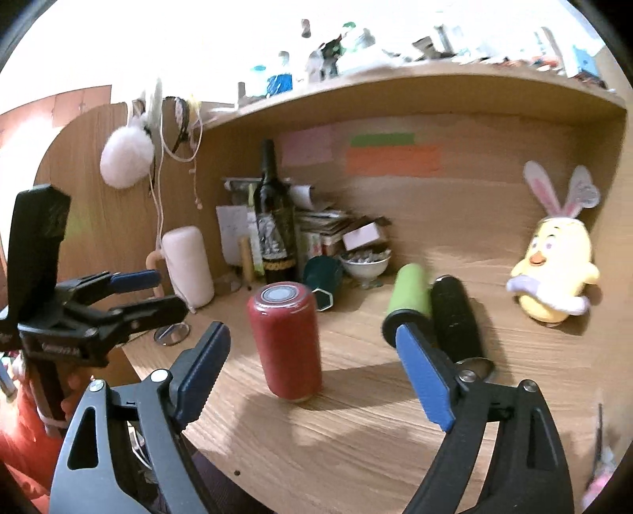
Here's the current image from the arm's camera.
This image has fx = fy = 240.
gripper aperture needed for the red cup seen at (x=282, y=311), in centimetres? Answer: 5.5 cm
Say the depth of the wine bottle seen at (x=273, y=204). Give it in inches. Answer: 16.9 in
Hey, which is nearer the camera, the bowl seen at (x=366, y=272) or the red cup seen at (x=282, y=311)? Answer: the red cup
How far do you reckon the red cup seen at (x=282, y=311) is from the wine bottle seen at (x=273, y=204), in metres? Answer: 0.285 m
